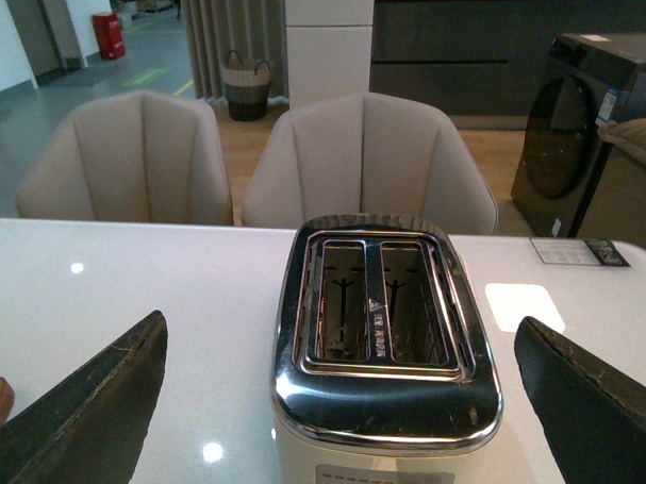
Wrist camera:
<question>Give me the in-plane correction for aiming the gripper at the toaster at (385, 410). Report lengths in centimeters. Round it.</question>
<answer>4 right; 15 down</answer>
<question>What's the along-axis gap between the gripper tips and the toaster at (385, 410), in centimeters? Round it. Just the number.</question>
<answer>9</answer>
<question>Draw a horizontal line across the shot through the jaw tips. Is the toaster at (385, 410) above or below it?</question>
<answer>below</answer>
